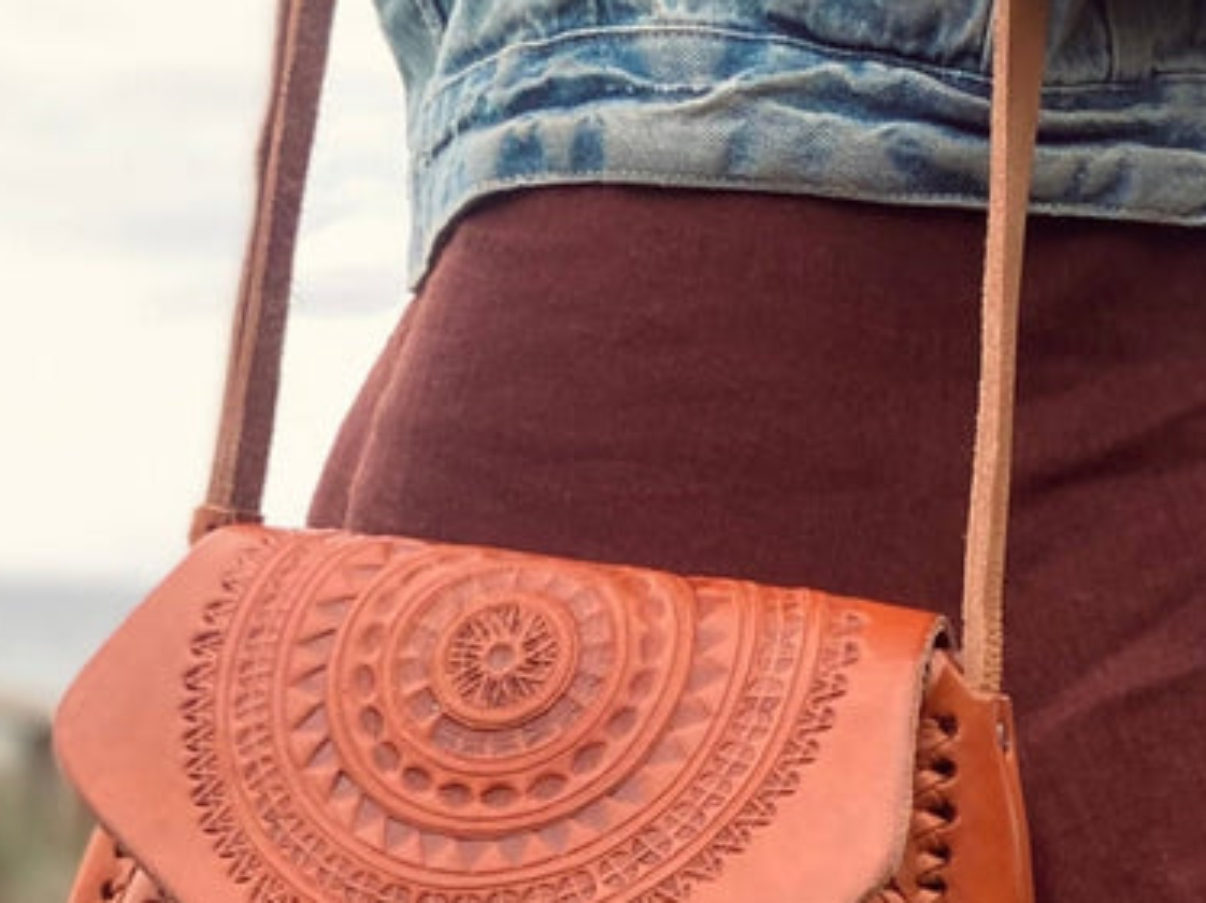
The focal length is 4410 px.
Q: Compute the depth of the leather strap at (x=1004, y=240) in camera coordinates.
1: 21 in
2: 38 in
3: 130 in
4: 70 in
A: 2
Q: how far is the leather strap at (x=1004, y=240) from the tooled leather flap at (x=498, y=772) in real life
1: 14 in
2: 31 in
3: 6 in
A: 3
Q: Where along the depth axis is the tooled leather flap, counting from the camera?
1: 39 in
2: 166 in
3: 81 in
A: 1
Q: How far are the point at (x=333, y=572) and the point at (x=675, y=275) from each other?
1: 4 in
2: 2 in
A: 1
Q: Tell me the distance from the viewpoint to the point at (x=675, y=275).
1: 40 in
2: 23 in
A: 1
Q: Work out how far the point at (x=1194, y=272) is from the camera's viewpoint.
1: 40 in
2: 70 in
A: 1
